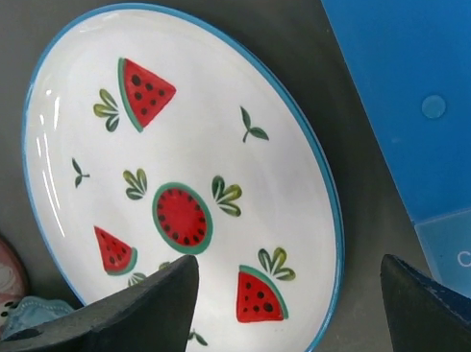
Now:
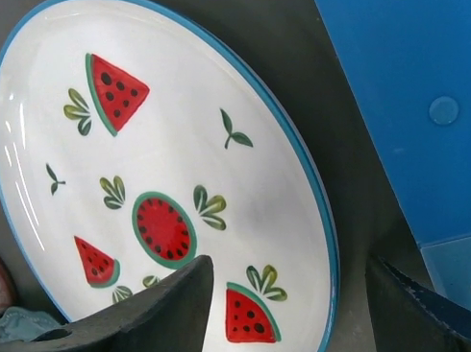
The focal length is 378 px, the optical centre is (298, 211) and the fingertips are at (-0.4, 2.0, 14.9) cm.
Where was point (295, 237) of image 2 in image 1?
[304, 221]
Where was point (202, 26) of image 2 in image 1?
[225, 32]
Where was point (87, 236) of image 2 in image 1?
[107, 226]
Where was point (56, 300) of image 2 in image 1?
[74, 287]
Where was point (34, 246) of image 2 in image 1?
[56, 235]
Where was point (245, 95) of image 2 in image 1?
[263, 93]
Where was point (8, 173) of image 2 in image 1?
[36, 163]
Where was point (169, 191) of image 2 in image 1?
[189, 181]
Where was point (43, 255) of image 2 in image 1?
[64, 244]
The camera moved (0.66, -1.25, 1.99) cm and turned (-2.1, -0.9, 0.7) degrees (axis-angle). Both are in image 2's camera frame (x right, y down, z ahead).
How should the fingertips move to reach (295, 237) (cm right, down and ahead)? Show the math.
In image 1: (304, 221)
Lens distortion: small
Corrected for the turn = (304, 221) rotated by (2.1, 0.9, -0.7) degrees = (310, 207)
Parallax in y = 207 - 237 = -30 px
Pixels from centre = 207 - 211 = -4 px
Depth = (focal length · move down - pixels from centre · move ahead) / parallax = (378 · (-1.25) - (-4) · 1.99) / (-30) = (-472.5 - (-7.96)) / (-30) = -464.54 / (-30) = 15.5 cm
Right of the camera = (x - centre x) · depth / focal length = (295 - 298) · 15.5 / 378 = -0.1 cm
Down from the camera = (y - centre y) · depth / focal length = (237 - 211) · 15.5 / 378 = 1.1 cm
Offset = (right, down, depth) - fingertips = (-0.1, 1.1, 15.5) - (-0.4, 2.0, 14.9) = (0.3, -0.9, 0.6) cm
Between the fingers? maybe
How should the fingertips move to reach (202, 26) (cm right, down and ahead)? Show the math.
In image 1: (225, 32)
Lens distortion: small
Corrected for the turn = (225, 32) rotated by (2.1, 0.9, -0.7) degrees = (228, 16)
Parallax in x = 228 - 202 = 26 px
Pixels from centre = 228 - 298 = -70 px
Depth = (focal length · move right - pixels from centre · move ahead) / parallax = (378 · 0.66 - (-70) · 1.99) / 26 = (249.48 - (-139.3)) / 26 = 388.78 / 26 = 15.0 cm
Right of the camera = (x - centre x) · depth / focal length = (202 - 298) · 15.0 / 378 = -3.8 cm
Down from the camera = (y - centre y) · depth / focal length = (26 - 211) · 15.0 / 378 = -7.3 cm
Offset = (right, down, depth) - fingertips = (-3.8, -7.3, 15.0) - (-0.4, 2.0, 14.9) = (-3.4, -9.3, 0.1) cm
Between the fingers? no
